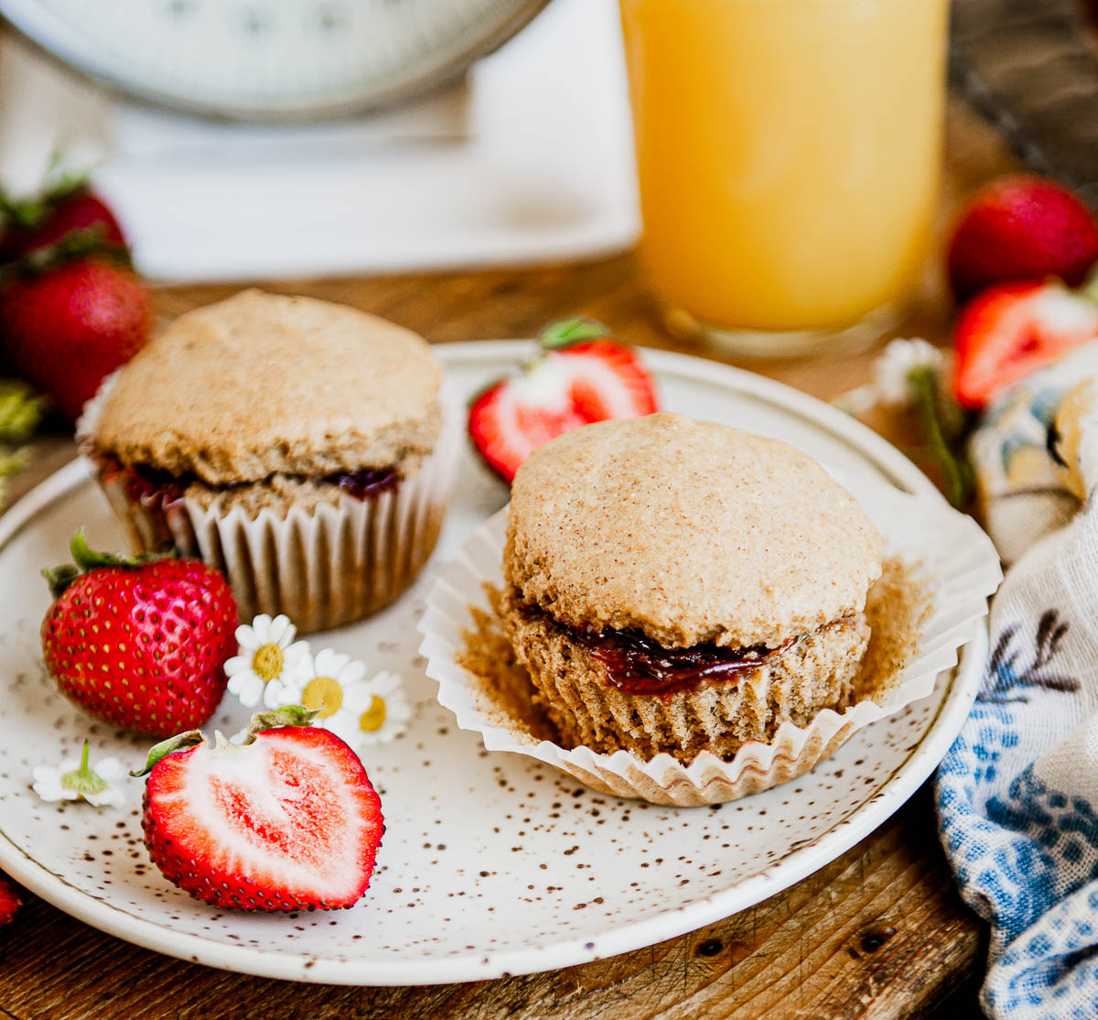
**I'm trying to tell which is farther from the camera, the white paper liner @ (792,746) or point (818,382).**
Point (818,382).

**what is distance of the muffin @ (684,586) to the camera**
33.0 centimeters.

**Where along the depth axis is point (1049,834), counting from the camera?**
33.8 centimeters.

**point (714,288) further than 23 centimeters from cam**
Yes.

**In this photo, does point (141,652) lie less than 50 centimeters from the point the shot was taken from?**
Yes.

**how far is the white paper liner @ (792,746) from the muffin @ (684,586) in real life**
3.6 centimeters.

